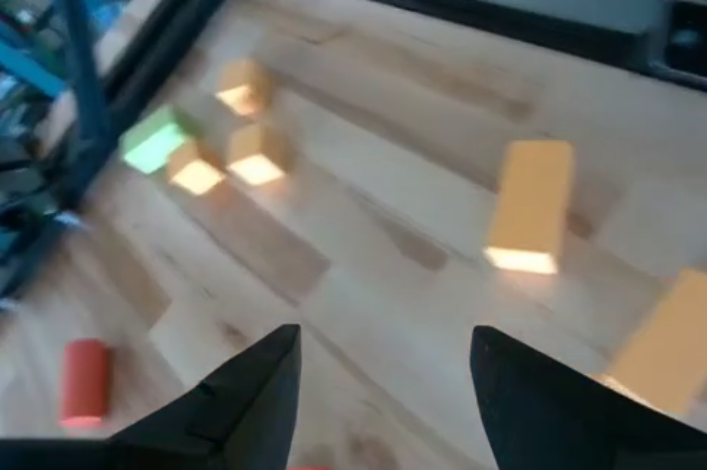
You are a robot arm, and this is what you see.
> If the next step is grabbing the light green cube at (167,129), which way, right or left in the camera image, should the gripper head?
Left
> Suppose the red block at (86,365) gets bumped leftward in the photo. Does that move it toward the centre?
No
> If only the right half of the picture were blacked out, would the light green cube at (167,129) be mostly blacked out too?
No
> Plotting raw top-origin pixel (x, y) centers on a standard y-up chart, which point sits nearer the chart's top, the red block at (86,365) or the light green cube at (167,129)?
The red block
